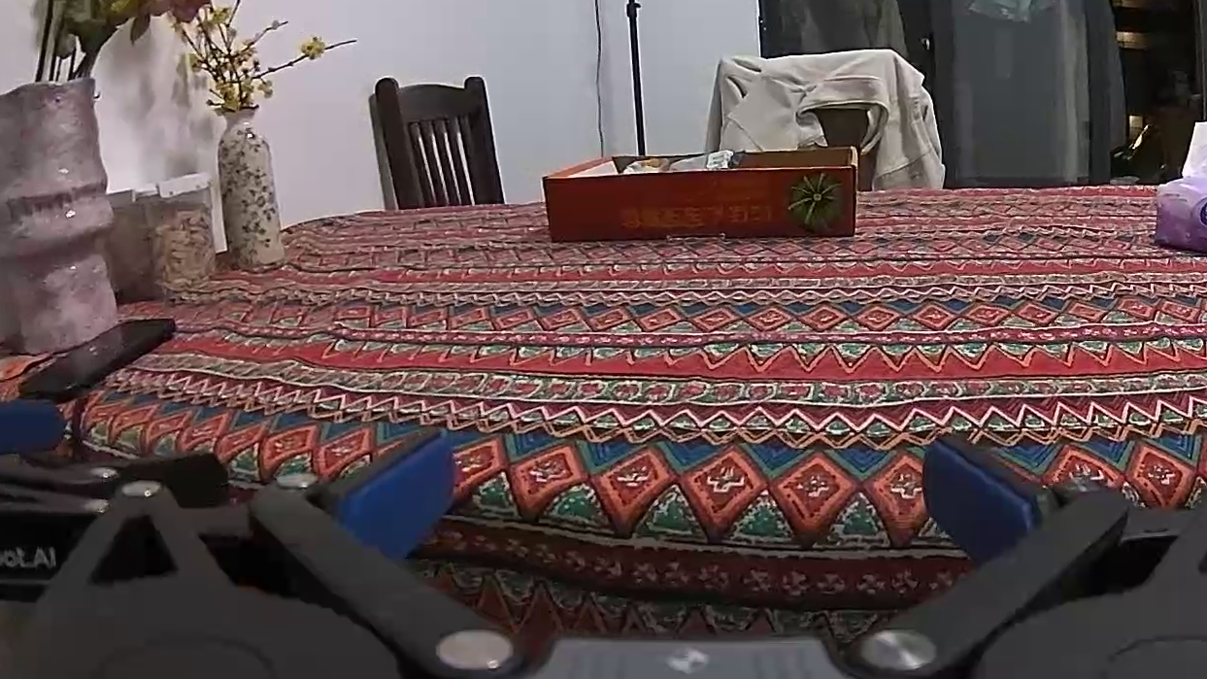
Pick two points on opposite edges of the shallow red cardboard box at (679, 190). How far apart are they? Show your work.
True span ≈ 33.1 cm
Edges: (543, 194), (859, 187)
Span in pixels = √((859 − 543)² + (194 − 187)²) = 316 px
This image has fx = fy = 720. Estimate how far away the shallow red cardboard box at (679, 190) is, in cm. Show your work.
Depth = focal length × true span ÷ span in pixels = 720 × 33.1 ÷ 316 = 75.4 cm
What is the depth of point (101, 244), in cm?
51.3
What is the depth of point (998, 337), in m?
0.40
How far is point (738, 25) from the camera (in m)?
2.21
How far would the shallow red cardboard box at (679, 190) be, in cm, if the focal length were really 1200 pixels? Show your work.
Depth = focal length × true span ÷ span in pixels = 1200 × 33.1 ÷ 316 = 125.7 cm
